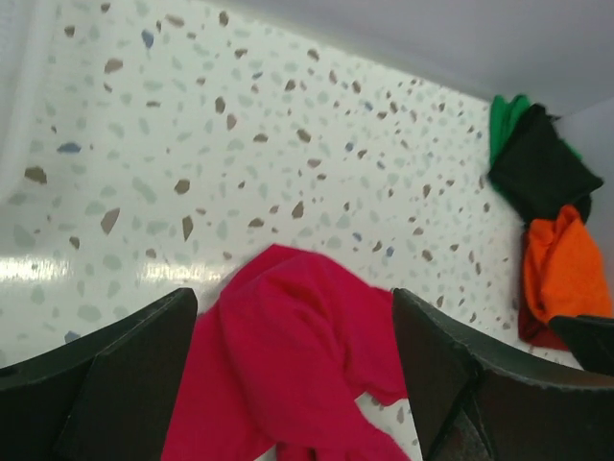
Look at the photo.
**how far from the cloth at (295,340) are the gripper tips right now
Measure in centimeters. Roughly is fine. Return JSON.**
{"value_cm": 23}

